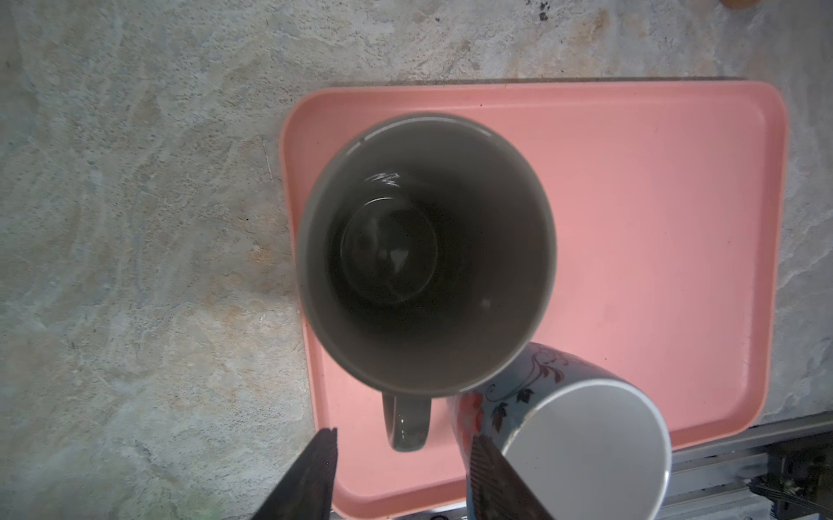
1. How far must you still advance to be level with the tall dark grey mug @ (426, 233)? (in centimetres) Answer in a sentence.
The forward distance from the fingertips along the approach axis to the tall dark grey mug @ (426, 233) is 12 centimetres.
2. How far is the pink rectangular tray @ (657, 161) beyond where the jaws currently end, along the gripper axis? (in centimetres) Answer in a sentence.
The forward distance from the fingertips along the approach axis to the pink rectangular tray @ (657, 161) is 17 centimetres.
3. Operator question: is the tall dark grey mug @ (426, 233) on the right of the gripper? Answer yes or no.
Yes.
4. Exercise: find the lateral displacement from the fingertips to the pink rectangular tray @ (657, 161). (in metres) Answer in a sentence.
To line the gripper up with the pink rectangular tray @ (657, 161), it needs to move 0.19 metres to the right.
